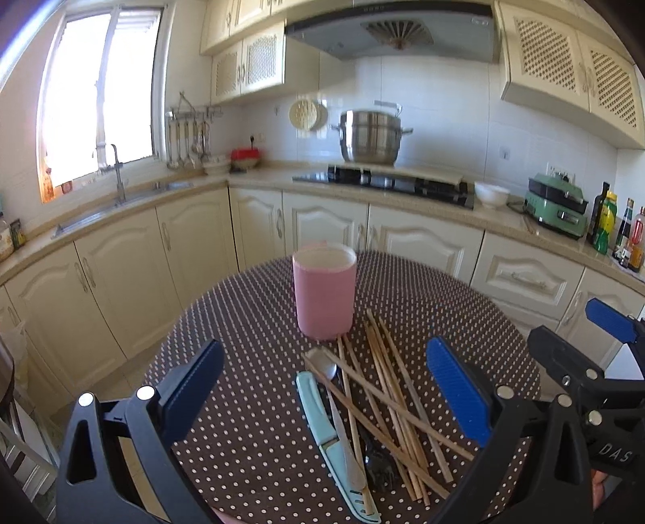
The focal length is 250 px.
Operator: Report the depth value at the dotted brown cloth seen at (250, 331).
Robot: 33.6 cm
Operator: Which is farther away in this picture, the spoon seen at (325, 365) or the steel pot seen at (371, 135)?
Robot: The steel pot
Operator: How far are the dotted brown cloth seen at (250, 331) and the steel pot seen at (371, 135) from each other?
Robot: 92.4 cm
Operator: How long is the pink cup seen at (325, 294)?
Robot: 13.0 cm
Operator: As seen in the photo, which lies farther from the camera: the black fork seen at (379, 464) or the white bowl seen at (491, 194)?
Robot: The white bowl
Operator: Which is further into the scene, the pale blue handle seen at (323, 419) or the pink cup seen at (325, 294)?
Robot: The pink cup
